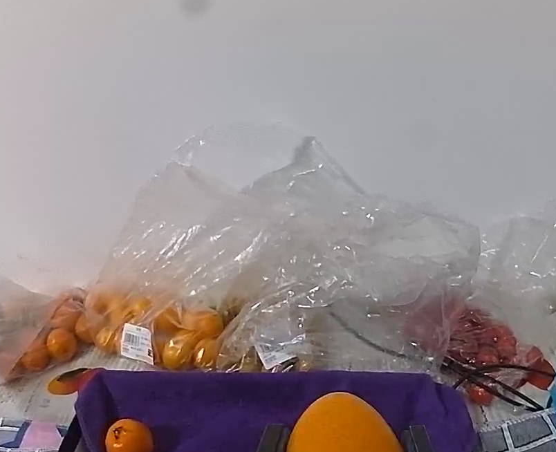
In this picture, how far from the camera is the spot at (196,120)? 44.3 centimetres or so.
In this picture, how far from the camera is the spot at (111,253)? 43.2 centimetres or so.
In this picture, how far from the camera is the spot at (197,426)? 35.0 centimetres or so.
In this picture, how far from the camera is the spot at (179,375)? 37.2 centimetres or so.
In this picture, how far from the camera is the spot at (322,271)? 36.1 centimetres or so.
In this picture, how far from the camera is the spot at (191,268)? 43.8 centimetres or so.
